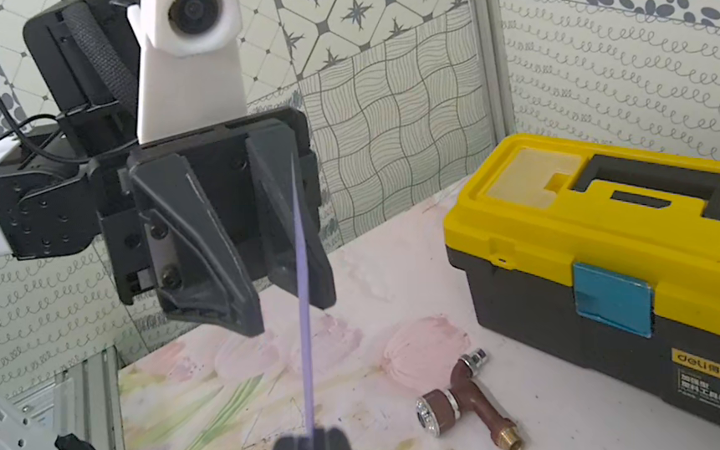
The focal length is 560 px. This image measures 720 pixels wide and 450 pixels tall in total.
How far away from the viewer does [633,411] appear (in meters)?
0.619

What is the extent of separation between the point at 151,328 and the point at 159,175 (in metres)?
0.728

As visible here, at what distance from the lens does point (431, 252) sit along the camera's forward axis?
2.842 ft

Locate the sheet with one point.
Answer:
(305,330)

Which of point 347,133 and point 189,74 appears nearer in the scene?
point 189,74

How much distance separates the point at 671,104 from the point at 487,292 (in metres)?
0.314

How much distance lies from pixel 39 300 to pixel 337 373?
433mm

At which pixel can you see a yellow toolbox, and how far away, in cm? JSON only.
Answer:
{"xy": [673, 259], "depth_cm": 50.5}

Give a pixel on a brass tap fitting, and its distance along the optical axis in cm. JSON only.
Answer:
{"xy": [464, 410], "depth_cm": 64.6}

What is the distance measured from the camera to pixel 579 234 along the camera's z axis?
551mm

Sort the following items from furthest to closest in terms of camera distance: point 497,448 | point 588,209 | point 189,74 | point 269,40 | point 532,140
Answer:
point 269,40 > point 532,140 > point 497,448 > point 588,209 > point 189,74

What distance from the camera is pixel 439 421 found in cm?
62.3

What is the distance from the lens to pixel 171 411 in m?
0.743

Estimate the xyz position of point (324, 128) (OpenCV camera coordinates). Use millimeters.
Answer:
(-59, -145, 871)

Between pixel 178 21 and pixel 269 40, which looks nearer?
pixel 178 21

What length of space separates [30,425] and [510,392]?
488 mm

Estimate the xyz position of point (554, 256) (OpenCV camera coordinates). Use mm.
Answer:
(184, 23, 572)

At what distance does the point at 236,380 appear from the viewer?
762 mm

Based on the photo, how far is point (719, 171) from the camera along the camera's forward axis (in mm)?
575

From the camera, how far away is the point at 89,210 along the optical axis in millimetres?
313
